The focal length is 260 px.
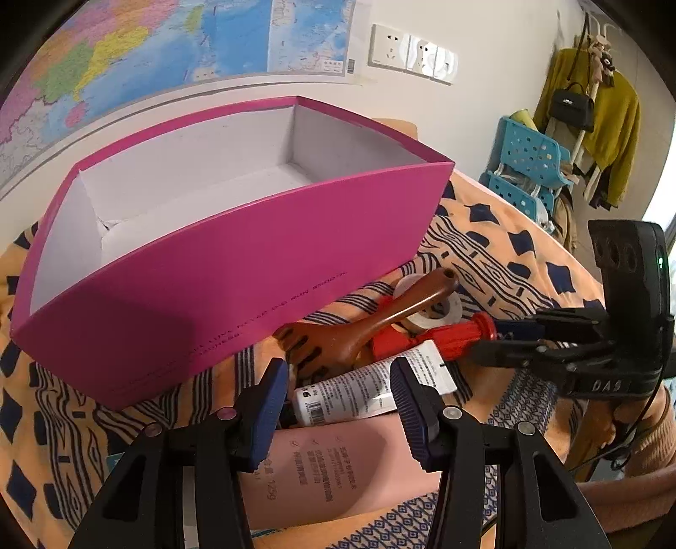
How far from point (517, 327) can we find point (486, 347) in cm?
4.8

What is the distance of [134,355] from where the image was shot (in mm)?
100

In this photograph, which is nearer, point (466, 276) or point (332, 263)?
point (332, 263)

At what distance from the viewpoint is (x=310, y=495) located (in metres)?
0.08

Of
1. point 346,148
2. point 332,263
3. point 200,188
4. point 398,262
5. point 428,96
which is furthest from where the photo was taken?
point 428,96

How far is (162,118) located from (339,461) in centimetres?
39.8

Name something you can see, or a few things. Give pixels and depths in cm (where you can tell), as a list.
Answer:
- white tube (367, 392): 12.7 cm
- coat stand (579, 146)
- pink flat pack (333, 468): 9.1 cm
- brown wooden spoon (372, 325): 16.9 cm
- red corkscrew (447, 333): 16.3 cm
- empty pink box (235, 270): 11.3 cm

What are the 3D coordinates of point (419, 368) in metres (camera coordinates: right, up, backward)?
(0.046, -0.042, -0.142)

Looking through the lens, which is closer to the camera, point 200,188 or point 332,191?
point 332,191

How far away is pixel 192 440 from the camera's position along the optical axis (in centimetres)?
6.4

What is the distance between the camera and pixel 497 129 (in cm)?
60.0

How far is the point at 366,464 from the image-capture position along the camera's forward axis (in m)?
0.10

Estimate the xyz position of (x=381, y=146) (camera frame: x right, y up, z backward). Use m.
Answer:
(0.040, 0.141, -0.211)

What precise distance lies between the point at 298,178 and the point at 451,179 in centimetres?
26.4

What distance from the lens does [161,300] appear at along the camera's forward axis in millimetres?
94

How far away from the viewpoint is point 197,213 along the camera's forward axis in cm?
25.0

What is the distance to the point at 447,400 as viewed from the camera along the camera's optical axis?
0.509 ft

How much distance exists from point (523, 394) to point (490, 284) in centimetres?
11.7
